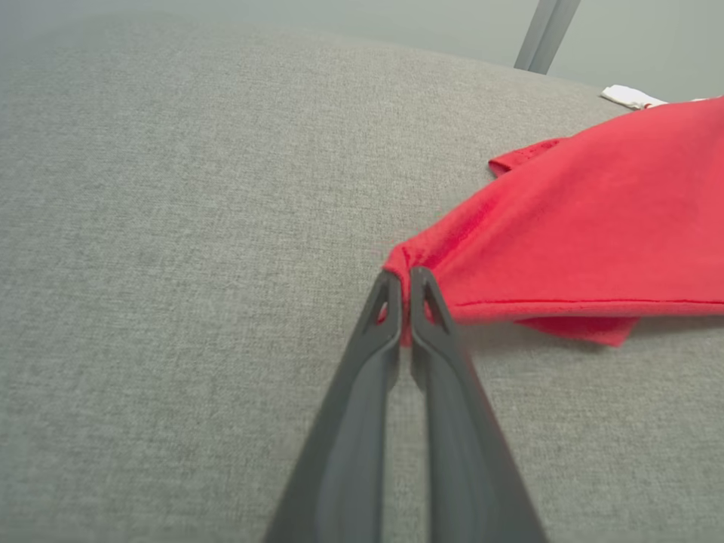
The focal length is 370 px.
distance camera to the red cloth located at 634,219 (cm) = 18
distance camera to pixel 228,47 (cm) = 29
distance camera to pixel 482,115 (cm) = 26
distance camera to pixel 38,54 (cm) = 27
distance camera to pixel 310,129 (cm) = 22
distance camera to pixel 223,86 (cm) = 25
pixel 71,96 camera depth (cm) = 23
the red cloth located at 634,219 to pixel 71,96 dist (cm) = 34
